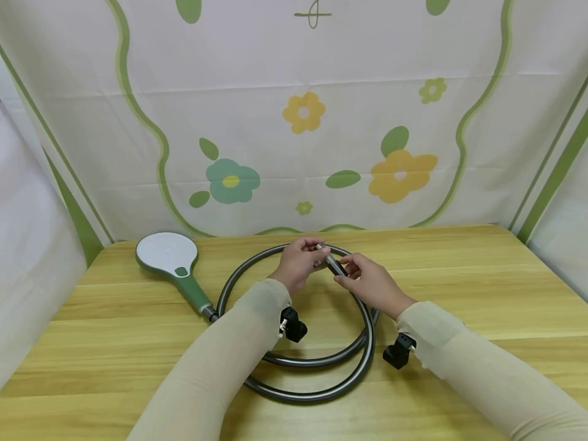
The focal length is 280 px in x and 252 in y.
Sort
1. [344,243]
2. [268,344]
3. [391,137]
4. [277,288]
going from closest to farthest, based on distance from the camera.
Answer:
[268,344] < [277,288] < [391,137] < [344,243]

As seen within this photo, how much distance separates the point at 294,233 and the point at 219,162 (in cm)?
26.1

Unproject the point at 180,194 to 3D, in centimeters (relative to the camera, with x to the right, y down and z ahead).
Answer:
(-26.2, -6.7, 64.8)

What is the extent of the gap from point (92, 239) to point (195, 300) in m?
0.34

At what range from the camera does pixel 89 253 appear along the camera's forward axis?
0.65 meters

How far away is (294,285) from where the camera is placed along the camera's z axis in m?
0.44

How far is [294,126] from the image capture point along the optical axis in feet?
1.81

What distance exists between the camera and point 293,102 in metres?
0.53

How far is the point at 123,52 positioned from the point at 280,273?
480 mm

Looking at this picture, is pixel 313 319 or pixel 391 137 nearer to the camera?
pixel 313 319

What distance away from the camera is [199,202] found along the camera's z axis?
0.67m

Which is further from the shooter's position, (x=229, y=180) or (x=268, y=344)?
(x=229, y=180)

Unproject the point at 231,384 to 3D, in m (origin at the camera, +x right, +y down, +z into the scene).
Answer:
(-0.068, 0.197, 0.306)

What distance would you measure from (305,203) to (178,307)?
0.37 m

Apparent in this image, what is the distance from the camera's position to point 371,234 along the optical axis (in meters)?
0.71

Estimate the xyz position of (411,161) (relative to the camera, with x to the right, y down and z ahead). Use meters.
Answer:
(0.256, -0.144, 0.629)

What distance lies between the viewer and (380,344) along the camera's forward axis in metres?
0.49

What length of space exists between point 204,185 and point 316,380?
1.555 ft

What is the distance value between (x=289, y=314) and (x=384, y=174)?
41.1 centimetres

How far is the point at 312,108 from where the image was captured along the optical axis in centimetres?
53.5

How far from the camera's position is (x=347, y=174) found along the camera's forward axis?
636 millimetres

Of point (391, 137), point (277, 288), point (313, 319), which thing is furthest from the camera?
point (391, 137)

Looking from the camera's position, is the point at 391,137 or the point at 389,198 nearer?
the point at 391,137
